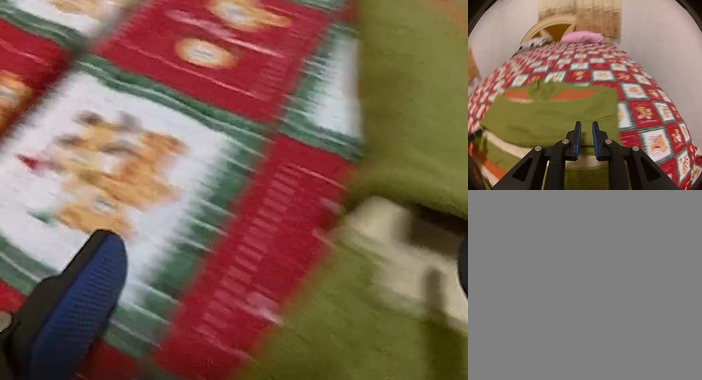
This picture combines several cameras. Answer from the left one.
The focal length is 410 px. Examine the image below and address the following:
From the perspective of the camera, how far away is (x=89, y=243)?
0.335ft

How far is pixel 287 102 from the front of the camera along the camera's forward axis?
16.3 cm

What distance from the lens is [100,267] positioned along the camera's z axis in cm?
10.0

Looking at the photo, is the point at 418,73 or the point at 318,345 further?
the point at 418,73

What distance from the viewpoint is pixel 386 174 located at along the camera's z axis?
0.420ft

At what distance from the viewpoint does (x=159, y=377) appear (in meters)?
0.103

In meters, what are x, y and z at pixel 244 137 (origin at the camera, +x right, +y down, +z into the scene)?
(0.004, -0.019, 0.150)

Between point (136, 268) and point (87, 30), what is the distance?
0.378ft

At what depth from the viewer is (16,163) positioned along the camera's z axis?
131 mm

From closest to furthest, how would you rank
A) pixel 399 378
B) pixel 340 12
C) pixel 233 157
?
pixel 399 378
pixel 233 157
pixel 340 12

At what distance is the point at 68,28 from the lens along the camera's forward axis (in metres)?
0.170

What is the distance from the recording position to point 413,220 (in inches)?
5.16

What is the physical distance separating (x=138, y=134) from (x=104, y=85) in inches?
1.16

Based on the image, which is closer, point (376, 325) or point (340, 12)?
point (376, 325)

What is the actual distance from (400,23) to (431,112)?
6.2 cm

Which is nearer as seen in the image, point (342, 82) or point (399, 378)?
point (399, 378)

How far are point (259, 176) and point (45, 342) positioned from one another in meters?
0.091

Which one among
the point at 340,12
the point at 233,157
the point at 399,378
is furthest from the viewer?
the point at 340,12

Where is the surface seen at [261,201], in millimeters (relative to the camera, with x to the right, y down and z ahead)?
(9, 4, 137)

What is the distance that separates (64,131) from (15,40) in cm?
6.3

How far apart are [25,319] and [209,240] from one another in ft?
0.211

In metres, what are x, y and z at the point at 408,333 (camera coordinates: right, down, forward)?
(0.050, 0.045, 0.111)

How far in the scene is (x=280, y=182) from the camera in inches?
5.62
